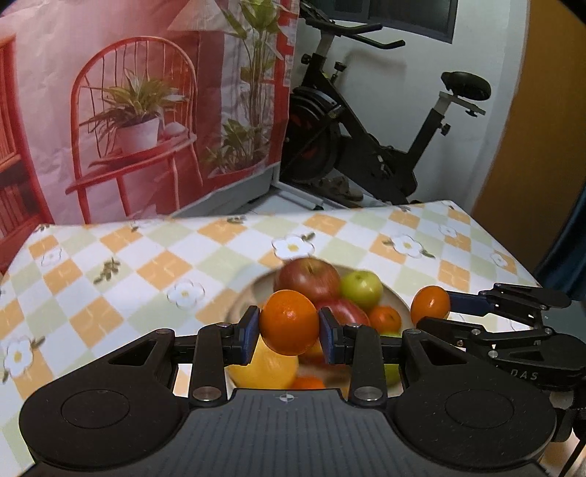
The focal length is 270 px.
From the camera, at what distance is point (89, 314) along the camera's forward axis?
24.8 cm

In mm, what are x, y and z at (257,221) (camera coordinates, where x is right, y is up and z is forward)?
(-45, 40, 415)

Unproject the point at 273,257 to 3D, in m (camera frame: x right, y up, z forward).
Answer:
(-0.018, -0.012, 0.356)

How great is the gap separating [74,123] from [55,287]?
447 millimetres

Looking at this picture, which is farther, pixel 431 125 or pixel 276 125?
pixel 276 125

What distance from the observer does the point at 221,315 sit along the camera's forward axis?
27.7 centimetres

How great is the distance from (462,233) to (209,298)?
1.486 feet

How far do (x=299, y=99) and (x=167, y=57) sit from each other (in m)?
0.71

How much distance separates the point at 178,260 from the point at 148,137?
537 millimetres

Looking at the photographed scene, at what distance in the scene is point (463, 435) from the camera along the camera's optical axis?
0.04m

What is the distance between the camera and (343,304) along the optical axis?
0.22 metres

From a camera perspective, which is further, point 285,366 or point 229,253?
point 229,253

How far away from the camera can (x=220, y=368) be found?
72 millimetres

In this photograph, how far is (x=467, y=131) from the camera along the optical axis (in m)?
1.02

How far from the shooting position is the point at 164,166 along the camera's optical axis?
762 mm

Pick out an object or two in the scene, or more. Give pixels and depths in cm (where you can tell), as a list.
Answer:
- small orange (385, 318): 24.7 cm
- lemon (264, 367): 18.5 cm
- exercise bike (366, 147)
- green apple (361, 290): 26.5 cm
- beige plate (238, 305): 26.0 cm

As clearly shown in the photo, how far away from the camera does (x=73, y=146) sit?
48.2 cm

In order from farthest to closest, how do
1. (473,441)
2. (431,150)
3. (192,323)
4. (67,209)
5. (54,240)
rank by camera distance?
1. (431,150)
2. (67,209)
3. (54,240)
4. (192,323)
5. (473,441)
